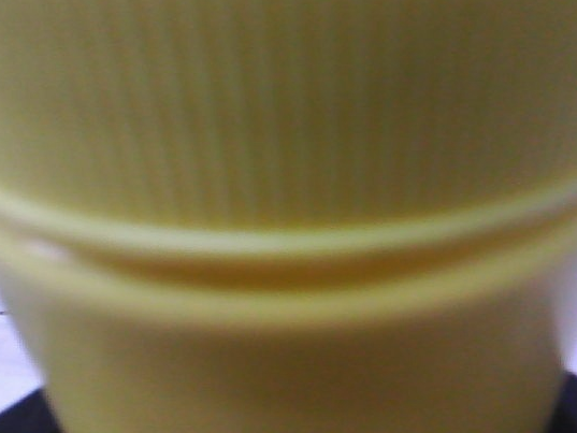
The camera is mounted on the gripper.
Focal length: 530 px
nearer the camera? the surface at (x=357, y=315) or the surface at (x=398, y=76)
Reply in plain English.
The surface at (x=357, y=315) is nearer.
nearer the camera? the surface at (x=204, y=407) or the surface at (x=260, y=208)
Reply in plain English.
The surface at (x=204, y=407) is nearer.
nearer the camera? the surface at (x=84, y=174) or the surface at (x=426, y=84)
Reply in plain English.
The surface at (x=426, y=84) is nearer.
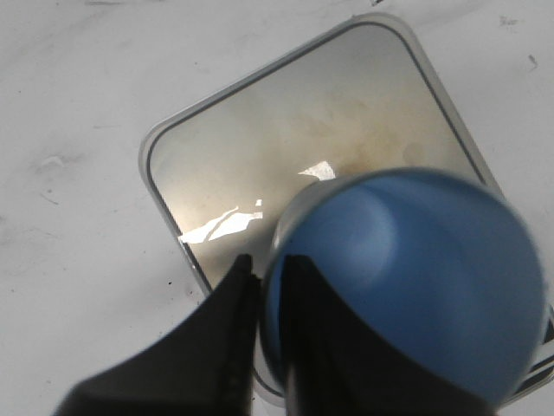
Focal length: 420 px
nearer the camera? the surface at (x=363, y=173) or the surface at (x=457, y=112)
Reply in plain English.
The surface at (x=363, y=173) is nearer.
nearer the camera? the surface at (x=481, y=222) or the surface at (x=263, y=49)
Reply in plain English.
The surface at (x=481, y=222) is nearer.
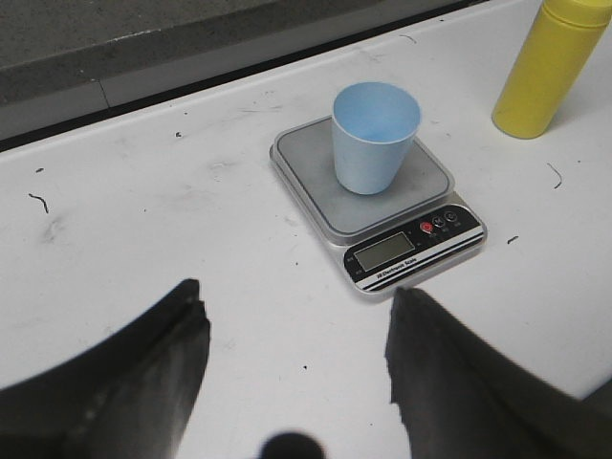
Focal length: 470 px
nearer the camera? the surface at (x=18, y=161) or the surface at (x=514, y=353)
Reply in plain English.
The surface at (x=514, y=353) is nearer.
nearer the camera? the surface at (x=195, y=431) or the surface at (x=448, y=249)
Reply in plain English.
The surface at (x=195, y=431) is nearer.
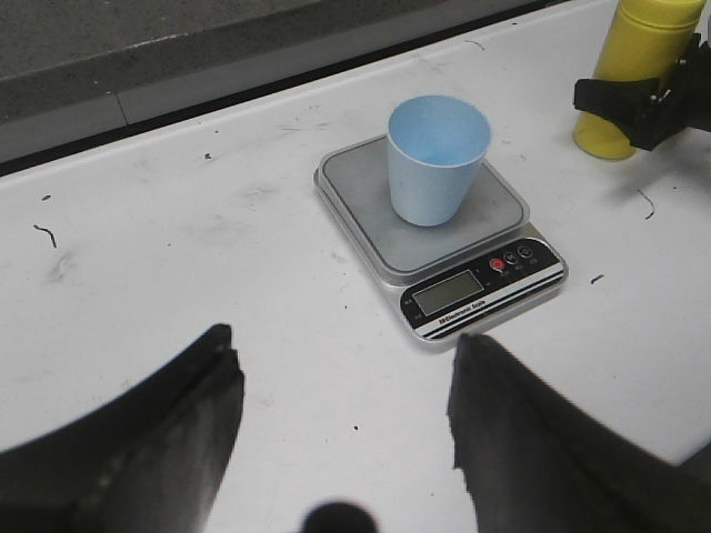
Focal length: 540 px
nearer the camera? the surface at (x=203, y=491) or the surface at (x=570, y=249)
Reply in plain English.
The surface at (x=203, y=491) is nearer.
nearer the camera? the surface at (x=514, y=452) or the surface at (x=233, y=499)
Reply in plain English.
The surface at (x=514, y=452) is nearer.
